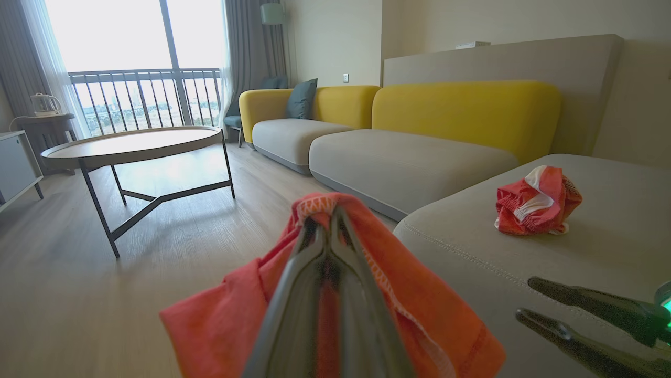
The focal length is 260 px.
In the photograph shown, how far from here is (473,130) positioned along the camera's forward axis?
4.304 ft

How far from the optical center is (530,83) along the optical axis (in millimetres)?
1096

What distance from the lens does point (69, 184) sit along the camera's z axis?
2.005 metres

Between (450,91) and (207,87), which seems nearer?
(450,91)

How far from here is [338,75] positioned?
266.0cm

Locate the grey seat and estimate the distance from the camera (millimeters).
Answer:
(603,251), 440 millimeters

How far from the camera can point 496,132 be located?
1.212 metres

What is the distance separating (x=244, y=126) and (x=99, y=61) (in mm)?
1657

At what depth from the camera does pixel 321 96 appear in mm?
2435

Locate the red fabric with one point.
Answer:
(219, 326)

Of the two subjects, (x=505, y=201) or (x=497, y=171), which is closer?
(x=505, y=201)

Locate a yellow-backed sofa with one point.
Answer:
(461, 109)

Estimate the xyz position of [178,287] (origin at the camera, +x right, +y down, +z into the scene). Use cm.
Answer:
(-57.2, 39.9, 93.0)

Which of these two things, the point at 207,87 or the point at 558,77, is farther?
the point at 207,87

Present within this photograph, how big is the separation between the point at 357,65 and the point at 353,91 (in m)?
0.472

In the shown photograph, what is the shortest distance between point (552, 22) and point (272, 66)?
2.891 meters

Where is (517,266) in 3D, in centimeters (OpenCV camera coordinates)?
(33.3, 15.8, 45.3)

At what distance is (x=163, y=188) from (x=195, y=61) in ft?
6.774

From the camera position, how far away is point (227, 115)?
127.89 inches

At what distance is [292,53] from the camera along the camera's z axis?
3275 mm
